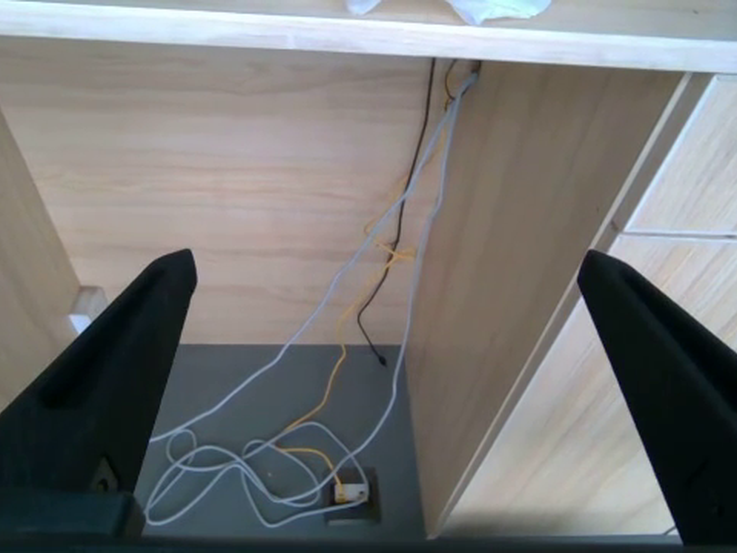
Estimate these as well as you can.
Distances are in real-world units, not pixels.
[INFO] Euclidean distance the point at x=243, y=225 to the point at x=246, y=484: 51.6 cm
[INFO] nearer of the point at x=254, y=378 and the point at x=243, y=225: The point at x=243, y=225
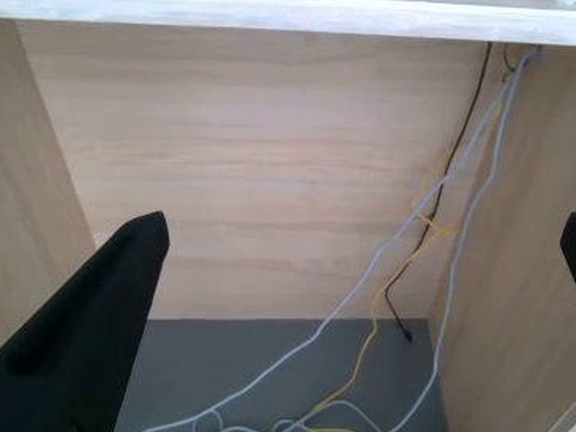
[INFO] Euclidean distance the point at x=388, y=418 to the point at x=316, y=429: 15.1 cm
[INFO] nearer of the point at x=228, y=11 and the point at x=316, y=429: The point at x=228, y=11
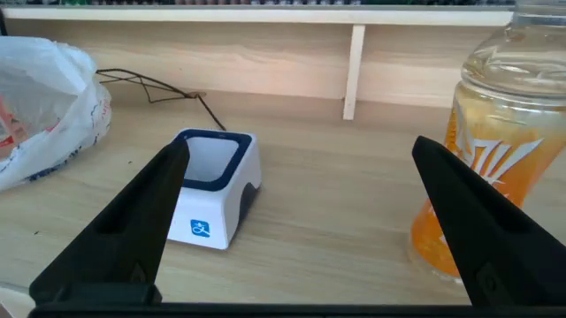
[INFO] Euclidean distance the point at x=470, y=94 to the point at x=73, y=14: 66.1 cm
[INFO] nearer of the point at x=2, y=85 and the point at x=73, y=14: The point at x=2, y=85
